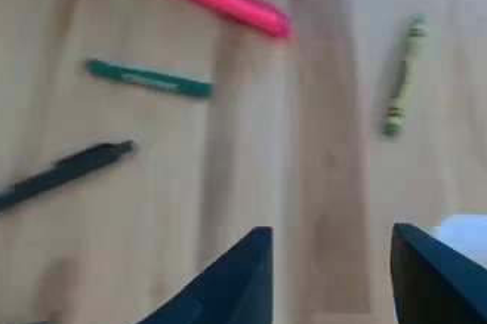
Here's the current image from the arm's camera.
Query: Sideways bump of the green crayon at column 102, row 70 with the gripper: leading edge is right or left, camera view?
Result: Left.
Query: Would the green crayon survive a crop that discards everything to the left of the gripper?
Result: No.
